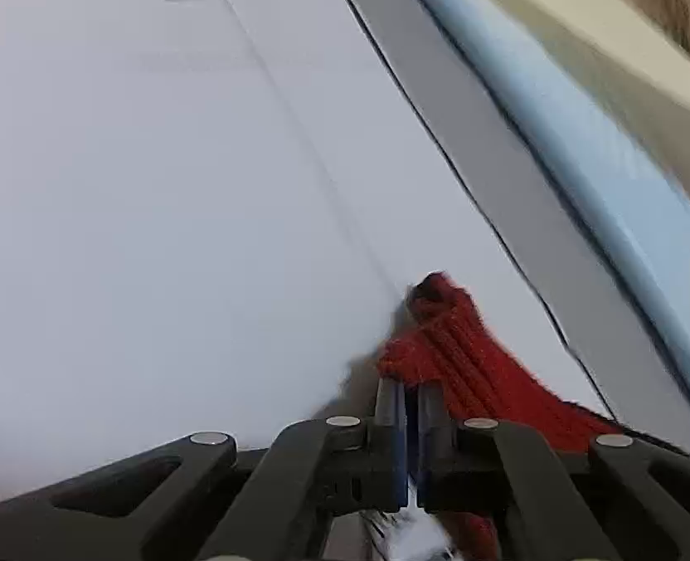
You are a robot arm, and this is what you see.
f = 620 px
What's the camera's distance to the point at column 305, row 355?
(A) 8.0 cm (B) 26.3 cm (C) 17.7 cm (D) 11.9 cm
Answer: C
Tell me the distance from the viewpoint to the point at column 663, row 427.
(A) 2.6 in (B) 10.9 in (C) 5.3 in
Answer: B
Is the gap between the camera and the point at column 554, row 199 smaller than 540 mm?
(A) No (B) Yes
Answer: B
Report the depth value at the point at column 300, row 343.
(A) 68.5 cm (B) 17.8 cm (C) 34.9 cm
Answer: B
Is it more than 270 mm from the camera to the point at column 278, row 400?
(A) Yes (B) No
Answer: B
